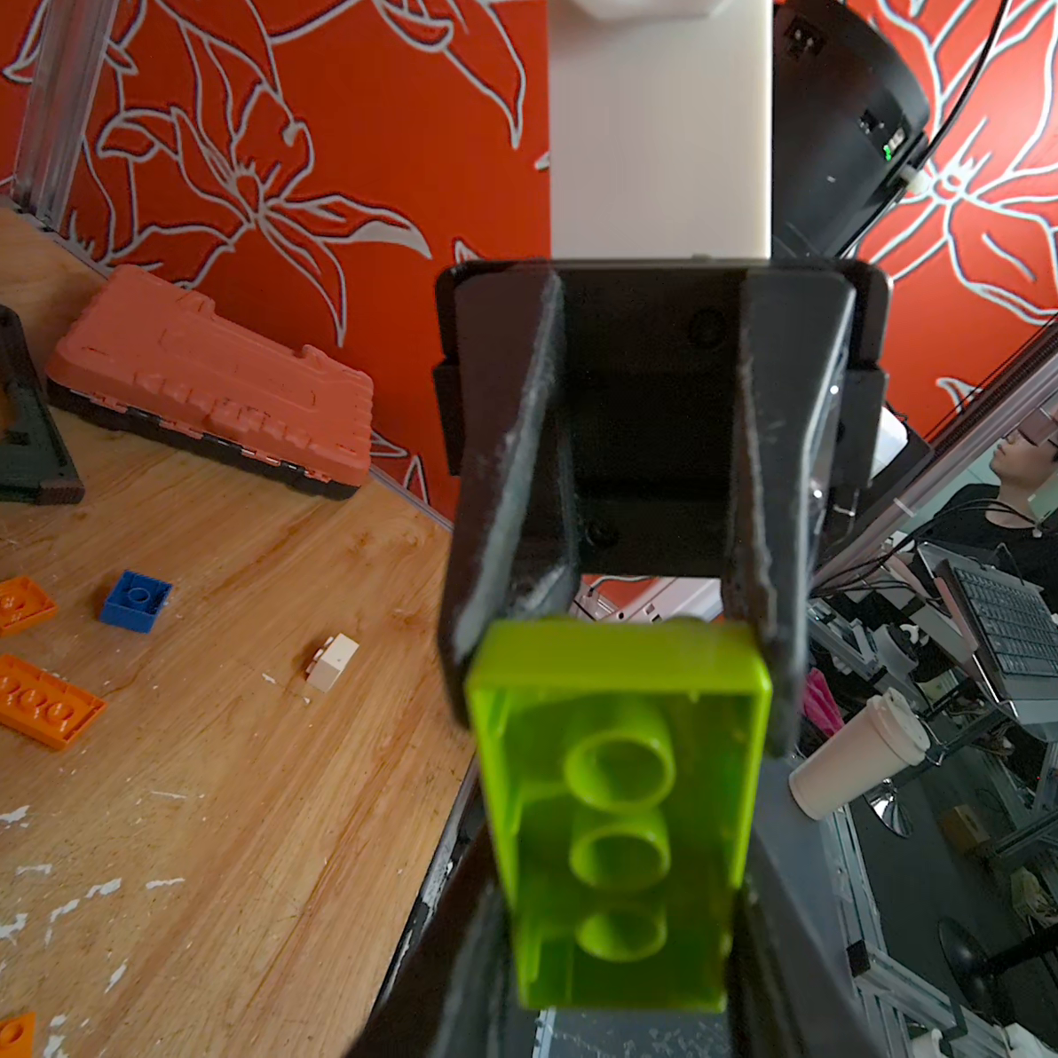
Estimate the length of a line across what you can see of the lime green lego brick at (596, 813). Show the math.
True span ≈ 3.2 cm
Edges: (487, 812), (750, 816)
Span in pixels = √((750 − 487)² + (816 − 812)²) = 263 px
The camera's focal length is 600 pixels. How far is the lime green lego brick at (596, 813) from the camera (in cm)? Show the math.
Depth = focal length × true span ÷ span in pixels = 600 × 3.2 ÷ 263 = 7.3 cm
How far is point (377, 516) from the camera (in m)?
0.703
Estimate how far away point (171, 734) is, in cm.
41.7
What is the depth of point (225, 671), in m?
0.470
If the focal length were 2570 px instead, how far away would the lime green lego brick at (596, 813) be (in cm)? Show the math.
Depth = focal length × true span ÷ span in pixels = 2570 × 3.2 ÷ 263 = 31.3 cm
